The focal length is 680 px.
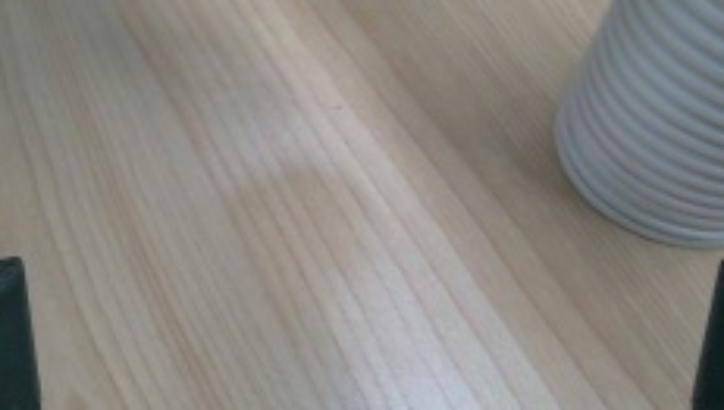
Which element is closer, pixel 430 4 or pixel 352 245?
pixel 352 245

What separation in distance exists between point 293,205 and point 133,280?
0.05 metres

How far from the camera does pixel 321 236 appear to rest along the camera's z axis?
0.644ft

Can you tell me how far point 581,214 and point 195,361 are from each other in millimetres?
120

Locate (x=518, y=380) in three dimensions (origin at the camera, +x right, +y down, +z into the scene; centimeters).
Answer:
(4.0, 4.5, 17.7)

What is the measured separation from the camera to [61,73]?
22.4 cm

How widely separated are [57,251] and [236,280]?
5.2cm

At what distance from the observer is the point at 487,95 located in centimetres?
23.4

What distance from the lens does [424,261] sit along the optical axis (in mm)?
195

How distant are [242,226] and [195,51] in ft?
0.24

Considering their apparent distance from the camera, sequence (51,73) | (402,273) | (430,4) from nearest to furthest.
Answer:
(402,273) < (51,73) < (430,4)

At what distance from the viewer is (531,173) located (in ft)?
0.71

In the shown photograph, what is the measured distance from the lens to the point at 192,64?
0.23m

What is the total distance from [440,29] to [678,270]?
0.11m

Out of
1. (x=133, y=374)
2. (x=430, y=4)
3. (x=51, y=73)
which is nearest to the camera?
(x=133, y=374)

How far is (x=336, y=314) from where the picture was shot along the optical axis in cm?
18.3

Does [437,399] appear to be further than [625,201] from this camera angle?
No

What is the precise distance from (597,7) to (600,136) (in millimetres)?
90

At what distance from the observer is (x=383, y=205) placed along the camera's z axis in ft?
0.67

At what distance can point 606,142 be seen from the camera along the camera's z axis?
0.20 m

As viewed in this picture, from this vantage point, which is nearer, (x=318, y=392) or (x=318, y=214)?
(x=318, y=392)

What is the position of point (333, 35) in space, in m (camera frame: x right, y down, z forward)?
(-0.011, -0.060, 0.245)

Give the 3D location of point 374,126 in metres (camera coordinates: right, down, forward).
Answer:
(0.003, -0.025, 0.222)
